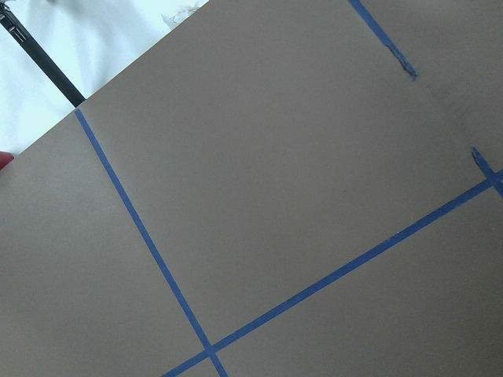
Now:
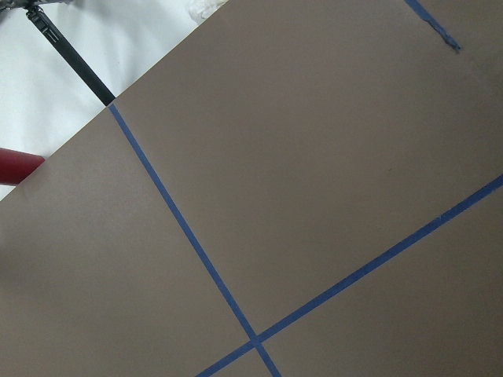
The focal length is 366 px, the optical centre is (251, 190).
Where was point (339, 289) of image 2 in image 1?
[290, 304]
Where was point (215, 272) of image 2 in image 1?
[174, 281]
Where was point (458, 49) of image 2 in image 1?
[415, 76]
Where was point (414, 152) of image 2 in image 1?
[368, 175]
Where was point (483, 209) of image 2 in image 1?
[430, 234]
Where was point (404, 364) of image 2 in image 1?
out of view
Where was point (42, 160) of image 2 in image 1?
[11, 158]
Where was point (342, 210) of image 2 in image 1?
[297, 227]
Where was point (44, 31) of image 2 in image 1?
[11, 29]
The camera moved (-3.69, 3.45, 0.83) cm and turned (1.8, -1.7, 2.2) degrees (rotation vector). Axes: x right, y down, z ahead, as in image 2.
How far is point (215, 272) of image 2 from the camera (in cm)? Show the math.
Match in image 1: (174, 281)
Lens distortion: small
Without the rotation = (174, 281) rotated by (-1.8, 1.7, -2.2) degrees = (188, 295)
Parallax in x = 188 - 215 = -27 px
Pixels from centre = 188 - 251 = -63 px
Depth = (focal length * move right - pixels from centre * move ahead) / parallax = (366 * (-3.69) - (-63) * 0.83) / (-27) = (-1350.54 - (-52.29)) / (-27) = -1298.25 / (-27) = 48.1 cm
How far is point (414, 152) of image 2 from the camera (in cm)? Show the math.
Match in image 1: (368, 175)
Lens distortion: small
Without the rotation = (368, 175) rotated by (-1.8, 1.7, -2.2) degrees = (380, 182)
Parallax in x = 380 - 414 = -34 px
Pixels from centre = 380 - 251 = 129 px
Depth = (focal length * move right - pixels from centre * move ahead) / parallax = (366 * (-3.69) - 129 * 0.83) / (-34) = (-1350.54 - 107.07) / (-34) = -1457.61 / (-34) = 42.9 cm
